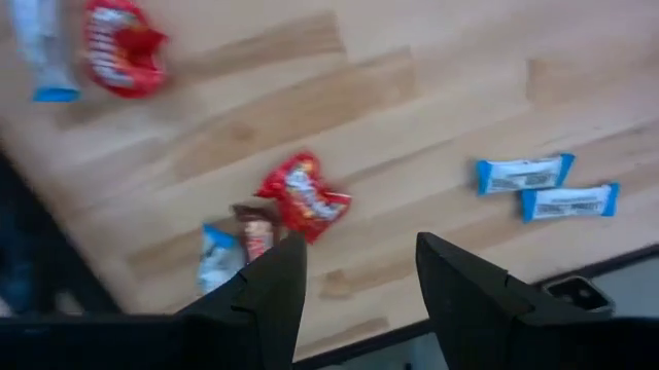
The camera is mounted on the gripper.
[request] Reading the picture as a north-up map, is the red packet at 304,197 further south than the blue-and-white bar at 218,258?
[reply] No
[request] Suppose the gripper picks items starting from the bottom of the frame and working up. Which of the red packet at 304,197 or the blue-and-white bar at 218,258 does it pick first?
[reply] The blue-and-white bar
[request] For the brown bar at 254,231 to stay on its side of the gripper but get farther away, must it move right or left in the camera's view?
[reply] Left
